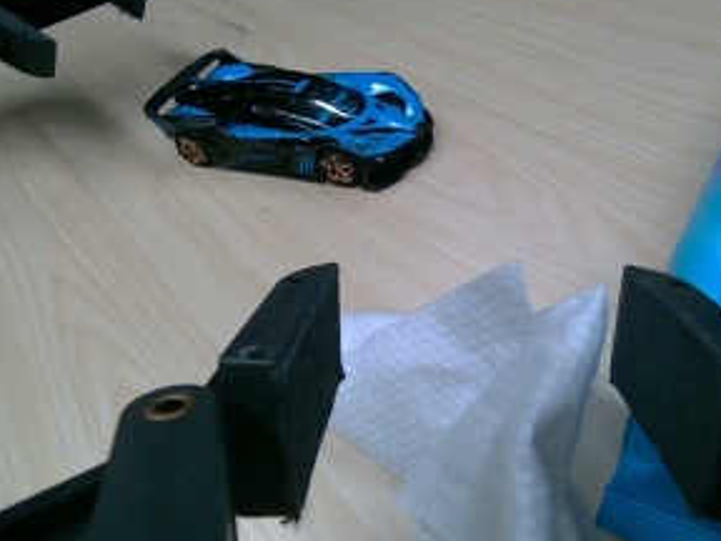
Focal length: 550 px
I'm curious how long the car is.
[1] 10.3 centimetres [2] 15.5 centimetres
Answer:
[2] 15.5 centimetres
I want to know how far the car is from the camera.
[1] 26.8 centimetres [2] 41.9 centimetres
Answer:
[1] 26.8 centimetres
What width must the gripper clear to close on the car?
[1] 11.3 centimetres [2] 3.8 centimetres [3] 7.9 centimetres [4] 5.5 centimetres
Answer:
[4] 5.5 centimetres
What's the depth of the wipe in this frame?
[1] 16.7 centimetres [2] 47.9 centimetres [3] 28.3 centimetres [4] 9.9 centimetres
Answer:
[1] 16.7 centimetres
